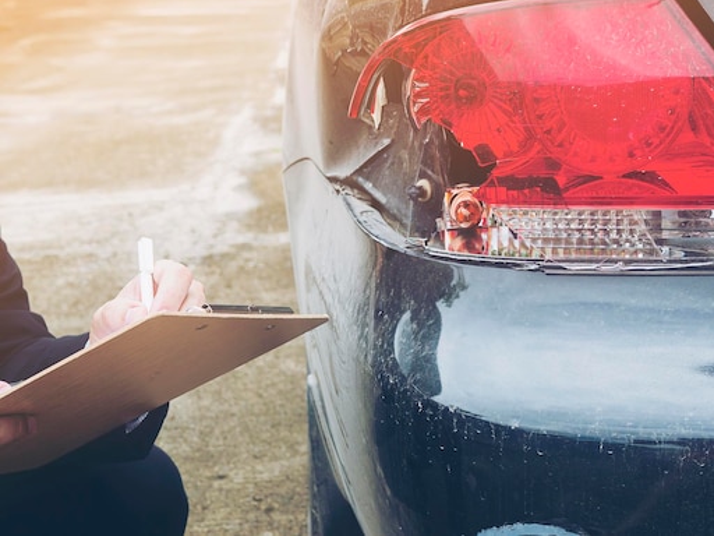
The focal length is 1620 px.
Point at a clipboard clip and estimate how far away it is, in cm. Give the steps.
Position in the image: (246, 309)
Opposite edges: (202, 307), (293, 310)
Apparent span = √((293 - 202)² + (310 - 307)²) = 91 px
True span ≈ 9.7 cm
Depth = focal length · true span / apparent span = 1620 · 9.7 / 91 = 172.7 cm
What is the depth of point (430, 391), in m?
1.56
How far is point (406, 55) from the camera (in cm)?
165.4
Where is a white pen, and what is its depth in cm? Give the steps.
Position in the image: (147, 271)
Opposite edges: (144, 236), (149, 310)
Apparent span = √((149 - 144)² + (310 - 236)²) = 74 px
True span ≈ 8.2 cm
Depth = focal length · true span / apparent span = 1620 · 8.2 / 74 = 179.5 cm
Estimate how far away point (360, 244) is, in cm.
172.2
